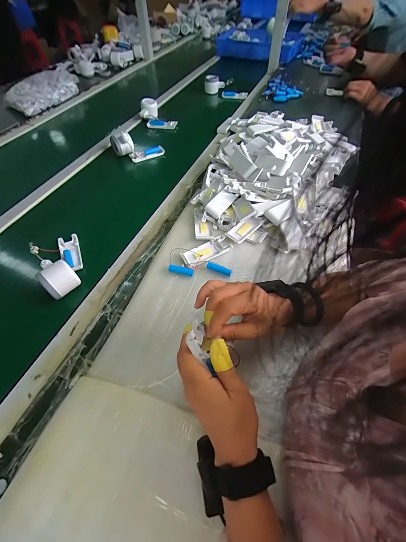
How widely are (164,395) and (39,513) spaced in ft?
0.587

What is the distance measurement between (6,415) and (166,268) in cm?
33.0

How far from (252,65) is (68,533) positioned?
181.3 cm

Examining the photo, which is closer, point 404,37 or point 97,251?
point 97,251

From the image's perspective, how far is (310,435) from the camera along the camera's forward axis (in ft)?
0.869

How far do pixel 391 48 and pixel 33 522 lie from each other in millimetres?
2626

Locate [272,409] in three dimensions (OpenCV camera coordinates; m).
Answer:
(0.098, 0.196, 0.347)

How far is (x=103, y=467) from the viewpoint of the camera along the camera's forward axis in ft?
0.995

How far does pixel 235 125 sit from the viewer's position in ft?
2.677

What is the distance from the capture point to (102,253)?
104.2 centimetres

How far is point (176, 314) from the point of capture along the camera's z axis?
44.2 centimetres

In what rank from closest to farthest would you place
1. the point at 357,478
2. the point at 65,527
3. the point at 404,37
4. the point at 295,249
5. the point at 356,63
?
the point at 357,478, the point at 65,527, the point at 295,249, the point at 356,63, the point at 404,37

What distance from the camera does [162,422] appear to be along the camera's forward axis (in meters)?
0.336

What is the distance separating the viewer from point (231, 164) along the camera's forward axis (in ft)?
2.090

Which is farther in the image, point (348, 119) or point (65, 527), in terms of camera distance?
point (348, 119)

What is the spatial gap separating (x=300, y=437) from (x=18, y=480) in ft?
1.117

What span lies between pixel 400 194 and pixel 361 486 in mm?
1370

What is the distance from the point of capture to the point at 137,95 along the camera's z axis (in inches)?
53.74

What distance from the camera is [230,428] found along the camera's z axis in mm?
245

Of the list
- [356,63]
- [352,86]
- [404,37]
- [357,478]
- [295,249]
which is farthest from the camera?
[404,37]

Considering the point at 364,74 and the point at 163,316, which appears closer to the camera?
the point at 163,316

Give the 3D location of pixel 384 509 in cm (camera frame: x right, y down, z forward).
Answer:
(12.9, 17.0, 17.5)

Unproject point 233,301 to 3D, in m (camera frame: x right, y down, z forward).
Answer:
(0.036, 0.035, 0.287)
